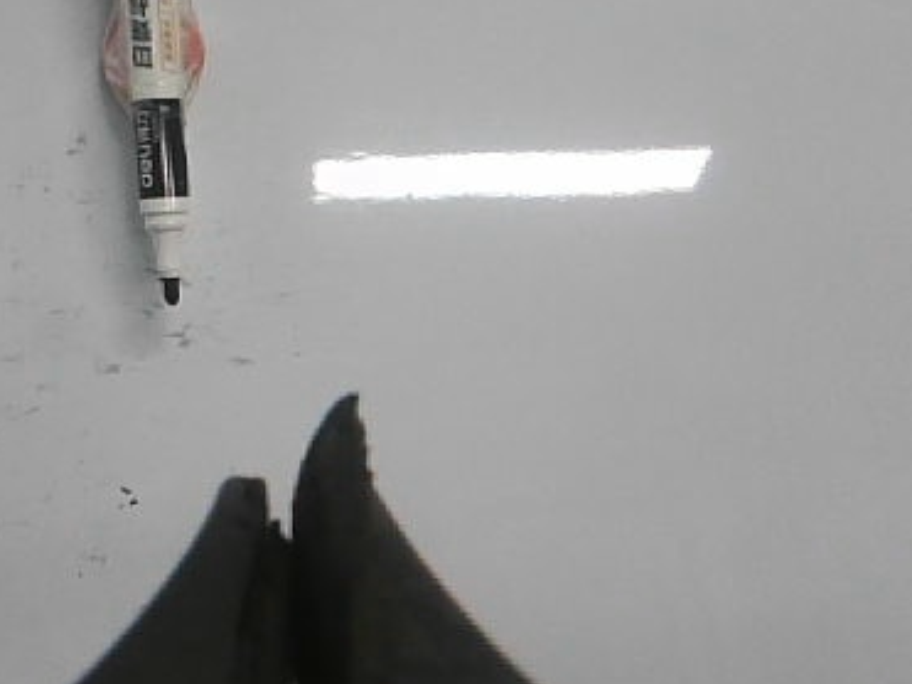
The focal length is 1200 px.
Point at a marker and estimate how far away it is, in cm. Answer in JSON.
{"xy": [156, 52], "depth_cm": 33.7}
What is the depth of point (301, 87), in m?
0.365
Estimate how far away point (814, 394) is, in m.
0.375
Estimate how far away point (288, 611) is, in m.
0.112
